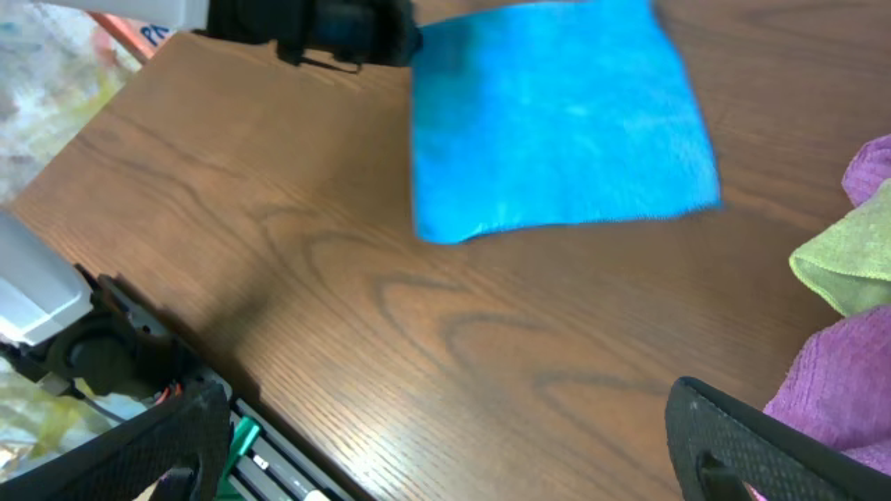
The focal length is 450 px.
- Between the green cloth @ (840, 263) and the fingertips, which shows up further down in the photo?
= the fingertips
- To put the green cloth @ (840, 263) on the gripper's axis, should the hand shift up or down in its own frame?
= down
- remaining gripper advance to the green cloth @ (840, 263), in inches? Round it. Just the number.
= 9
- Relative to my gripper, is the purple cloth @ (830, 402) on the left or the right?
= right
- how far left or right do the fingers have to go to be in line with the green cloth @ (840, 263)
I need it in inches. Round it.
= right 12
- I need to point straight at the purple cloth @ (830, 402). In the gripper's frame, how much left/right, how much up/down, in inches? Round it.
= right 11 / down 6
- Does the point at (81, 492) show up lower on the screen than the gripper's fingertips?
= yes
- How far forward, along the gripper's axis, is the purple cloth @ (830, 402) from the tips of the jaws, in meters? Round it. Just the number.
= 0.17
